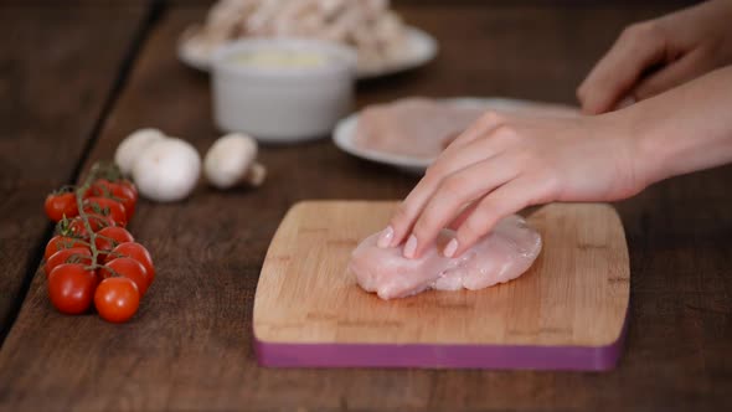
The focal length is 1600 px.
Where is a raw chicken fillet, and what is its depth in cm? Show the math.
Location: (443, 269)
Endpoints: (356, 277), (540, 250)
Size in the image = sqrt((540 - 356)**2 + (277 - 250)**2) = 186 px
Physical size ~ 12.5 cm
Depth = focal length * physical size / size in the image = 1600 * 12.5 / 186 = 107.5 cm
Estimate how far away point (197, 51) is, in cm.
160.7
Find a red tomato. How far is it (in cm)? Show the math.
Location: (72, 288)
Endpoints: (71, 263), (72, 314)
Size in the image = sqrt((72 - 71)**2 + (314 - 263)**2) = 51 px
Physical size ~ 3.4 cm
Depth = focal length * physical size / size in the image = 1600 * 3.4 / 51 = 106.7 cm
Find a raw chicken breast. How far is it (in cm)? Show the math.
Location: (432, 122)
Endpoints: (355, 137), (576, 109)
Size in the image = sqrt((576 - 355)**2 + (137 - 109)**2) = 223 px
Physical size ~ 18.7 cm
Depth = focal length * physical size / size in the image = 1600 * 18.7 / 223 = 134.2 cm
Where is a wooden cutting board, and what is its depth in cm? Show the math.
Location: (443, 320)
Endpoints: (257, 298), (625, 298)
Size in the image = 625 - 257 = 368 px
Physical size ~ 24.3 cm
Depth = focal length * physical size / size in the image = 1600 * 24.3 / 368 = 105.7 cm
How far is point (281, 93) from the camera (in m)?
1.407
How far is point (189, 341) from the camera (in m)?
1.051
